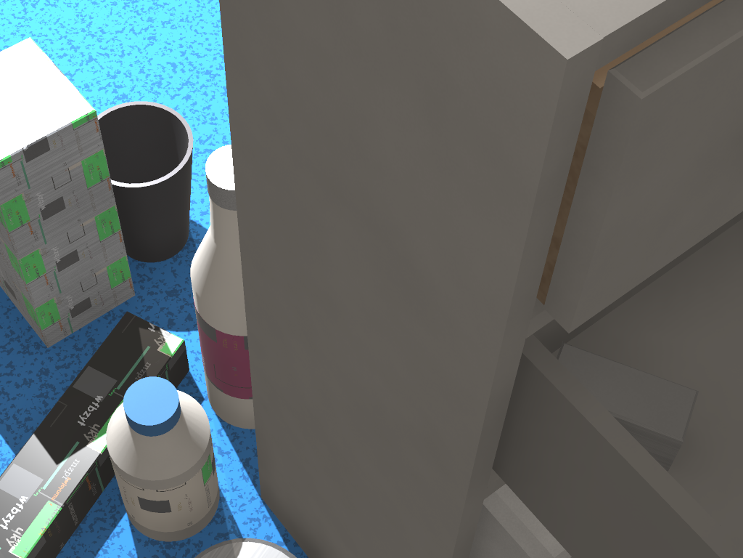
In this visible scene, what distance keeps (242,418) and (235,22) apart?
1.343 feet

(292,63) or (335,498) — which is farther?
(335,498)

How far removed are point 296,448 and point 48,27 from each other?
1.632 feet

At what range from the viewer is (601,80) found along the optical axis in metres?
0.473

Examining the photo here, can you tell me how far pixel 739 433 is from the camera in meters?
0.538

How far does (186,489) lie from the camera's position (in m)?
0.737

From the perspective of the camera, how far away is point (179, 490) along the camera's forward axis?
734 mm

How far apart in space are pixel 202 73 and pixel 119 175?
0.490ft

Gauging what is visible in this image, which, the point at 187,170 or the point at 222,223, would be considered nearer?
the point at 222,223

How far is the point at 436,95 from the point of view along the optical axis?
36.6 cm

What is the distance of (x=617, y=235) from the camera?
37.8 cm

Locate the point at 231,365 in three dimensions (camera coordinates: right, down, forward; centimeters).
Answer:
(-8.3, 5.2, 76.8)

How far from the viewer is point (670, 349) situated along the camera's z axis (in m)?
0.560

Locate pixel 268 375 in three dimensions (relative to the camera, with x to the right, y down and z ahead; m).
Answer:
(-0.052, 0.049, 0.653)

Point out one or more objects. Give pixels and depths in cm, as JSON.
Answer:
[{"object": "bottle", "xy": [163, 461], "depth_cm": 71.2}]

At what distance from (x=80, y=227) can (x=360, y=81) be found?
43.2 cm

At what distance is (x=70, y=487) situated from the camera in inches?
30.01

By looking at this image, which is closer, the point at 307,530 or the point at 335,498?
the point at 335,498
